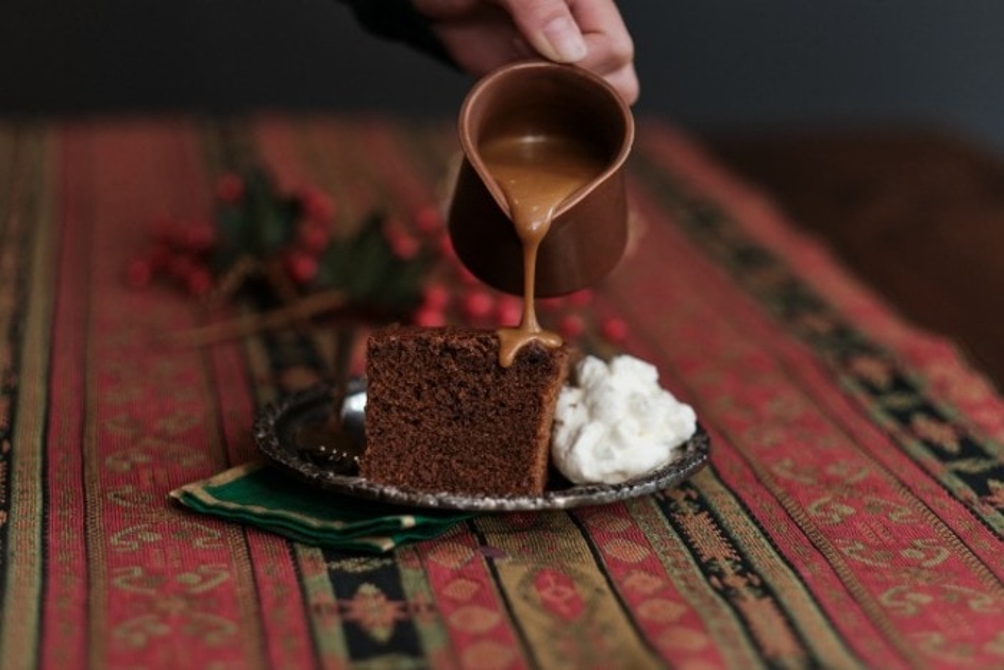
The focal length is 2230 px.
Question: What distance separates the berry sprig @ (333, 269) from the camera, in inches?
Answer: About 44.4 in

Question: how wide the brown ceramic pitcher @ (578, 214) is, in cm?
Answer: About 6.5 cm

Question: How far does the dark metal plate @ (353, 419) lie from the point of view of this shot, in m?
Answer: About 0.913 m

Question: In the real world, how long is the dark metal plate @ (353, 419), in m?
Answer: About 0.168 m

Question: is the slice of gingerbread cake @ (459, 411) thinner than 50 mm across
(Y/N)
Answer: N

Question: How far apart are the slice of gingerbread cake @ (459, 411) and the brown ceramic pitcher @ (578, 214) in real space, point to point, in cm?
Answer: About 9.1 cm

